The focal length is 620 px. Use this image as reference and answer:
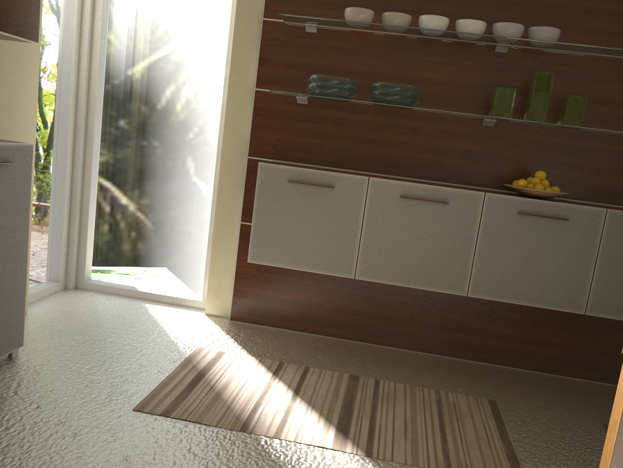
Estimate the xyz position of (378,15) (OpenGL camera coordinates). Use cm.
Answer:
(38, 125, -355)

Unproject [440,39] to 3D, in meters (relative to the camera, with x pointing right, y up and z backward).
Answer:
(0.72, 1.09, -3.48)

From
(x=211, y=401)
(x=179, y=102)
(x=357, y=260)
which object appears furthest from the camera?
(x=179, y=102)

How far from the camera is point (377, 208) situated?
3349 millimetres

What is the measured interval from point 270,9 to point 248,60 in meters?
0.32

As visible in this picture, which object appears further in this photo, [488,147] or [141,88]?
[141,88]

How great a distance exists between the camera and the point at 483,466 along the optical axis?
2.45 m

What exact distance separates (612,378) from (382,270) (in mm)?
1550

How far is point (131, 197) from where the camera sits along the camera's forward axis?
13.3 ft

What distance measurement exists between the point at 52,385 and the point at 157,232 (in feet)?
5.10

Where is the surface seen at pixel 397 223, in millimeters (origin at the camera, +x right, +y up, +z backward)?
(464, 54, -3347)

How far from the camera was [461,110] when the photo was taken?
3.55m

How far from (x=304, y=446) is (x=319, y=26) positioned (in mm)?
2331

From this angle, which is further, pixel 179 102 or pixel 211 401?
pixel 179 102

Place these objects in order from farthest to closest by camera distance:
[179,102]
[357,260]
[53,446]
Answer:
1. [179,102]
2. [357,260]
3. [53,446]

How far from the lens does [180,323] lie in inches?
147

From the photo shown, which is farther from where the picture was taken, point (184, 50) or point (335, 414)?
point (184, 50)

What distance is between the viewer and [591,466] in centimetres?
258

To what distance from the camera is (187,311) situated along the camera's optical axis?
399 cm

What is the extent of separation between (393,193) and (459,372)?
1.11m

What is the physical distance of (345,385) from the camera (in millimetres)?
3102

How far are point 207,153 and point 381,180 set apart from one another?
4.05 feet

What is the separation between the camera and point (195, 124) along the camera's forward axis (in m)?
3.94
